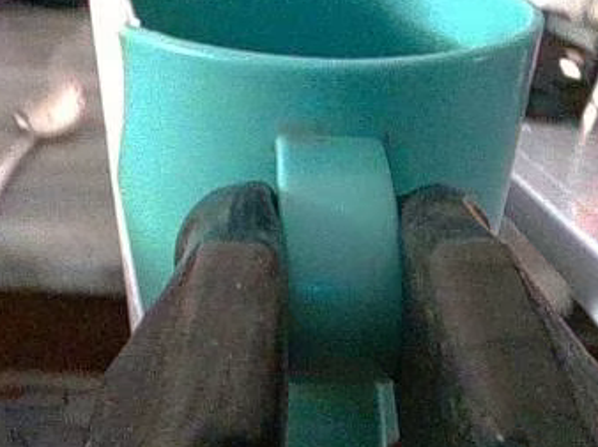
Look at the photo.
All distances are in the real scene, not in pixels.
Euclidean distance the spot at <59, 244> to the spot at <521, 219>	339 mm
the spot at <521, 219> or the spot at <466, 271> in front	the spot at <466, 271>
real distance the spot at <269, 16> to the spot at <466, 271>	113 mm
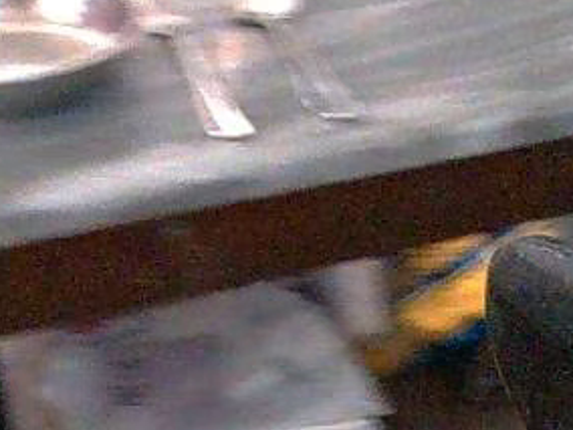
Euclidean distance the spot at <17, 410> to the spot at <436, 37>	717 mm
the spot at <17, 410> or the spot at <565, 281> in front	the spot at <565, 281>
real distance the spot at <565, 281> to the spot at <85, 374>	826 mm
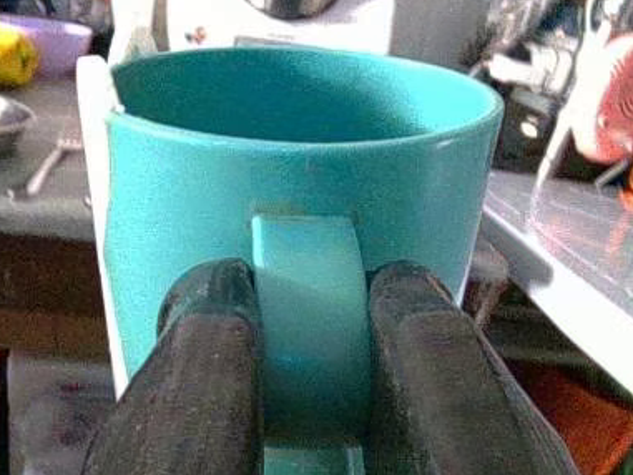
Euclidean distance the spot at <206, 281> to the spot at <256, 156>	19 mm
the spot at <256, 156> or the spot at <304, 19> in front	the spot at <256, 156>
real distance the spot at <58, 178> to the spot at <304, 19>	476 mm
